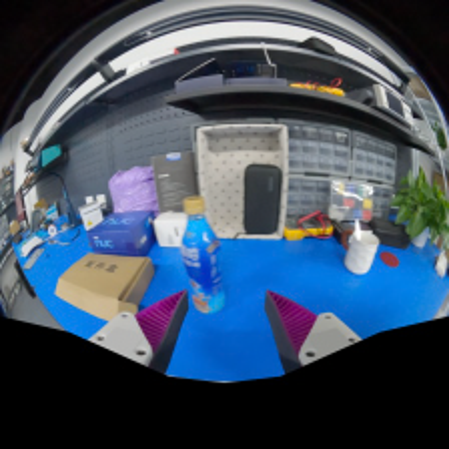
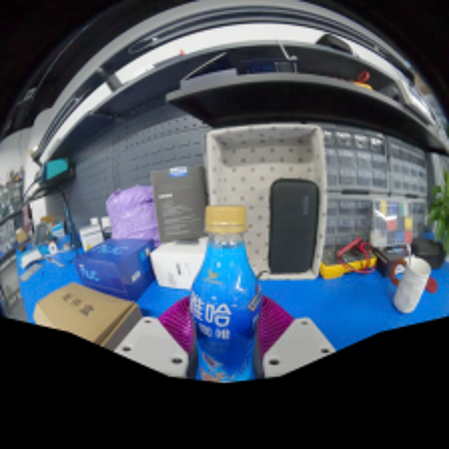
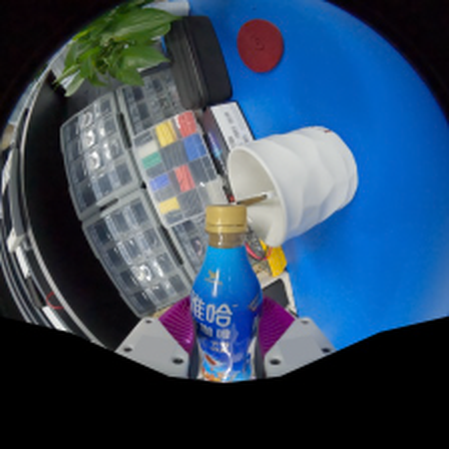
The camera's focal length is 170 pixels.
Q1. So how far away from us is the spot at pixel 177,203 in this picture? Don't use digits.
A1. three hundred sixteen millimetres

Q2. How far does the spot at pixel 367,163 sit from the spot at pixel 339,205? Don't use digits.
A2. forty-eight millimetres

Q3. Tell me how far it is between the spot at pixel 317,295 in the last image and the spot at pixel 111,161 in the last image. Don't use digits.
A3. five hundred millimetres

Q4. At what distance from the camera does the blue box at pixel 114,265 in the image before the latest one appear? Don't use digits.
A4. three hundred three millimetres

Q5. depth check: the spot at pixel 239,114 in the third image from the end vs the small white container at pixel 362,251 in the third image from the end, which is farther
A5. the spot at pixel 239,114 in the third image from the end

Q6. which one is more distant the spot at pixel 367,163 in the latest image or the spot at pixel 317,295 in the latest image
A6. the spot at pixel 317,295 in the latest image

